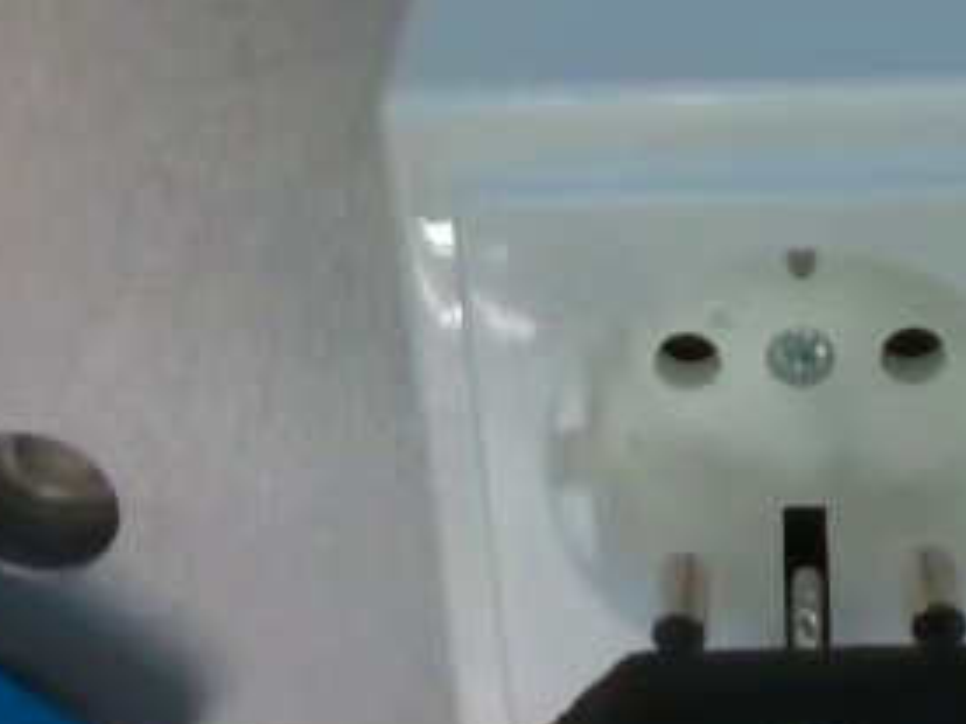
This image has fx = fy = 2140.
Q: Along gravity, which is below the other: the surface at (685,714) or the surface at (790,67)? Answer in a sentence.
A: The surface at (790,67) is lower.
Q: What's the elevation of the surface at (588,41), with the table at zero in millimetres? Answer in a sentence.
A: It's 37 mm up.
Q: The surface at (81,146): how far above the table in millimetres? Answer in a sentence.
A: Its height is 0 mm.
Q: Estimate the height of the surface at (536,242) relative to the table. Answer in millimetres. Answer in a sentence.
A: Its height is 48 mm.
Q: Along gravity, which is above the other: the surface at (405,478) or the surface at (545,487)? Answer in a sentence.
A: The surface at (545,487) is higher.
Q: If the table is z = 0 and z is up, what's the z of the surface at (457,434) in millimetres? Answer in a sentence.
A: Its height is 48 mm.
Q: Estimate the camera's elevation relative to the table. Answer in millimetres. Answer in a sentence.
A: It's 186 mm up.
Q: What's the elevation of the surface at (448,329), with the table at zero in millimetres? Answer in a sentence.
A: Its height is 48 mm.
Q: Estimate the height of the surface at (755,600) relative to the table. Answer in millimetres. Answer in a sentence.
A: Its height is 43 mm.
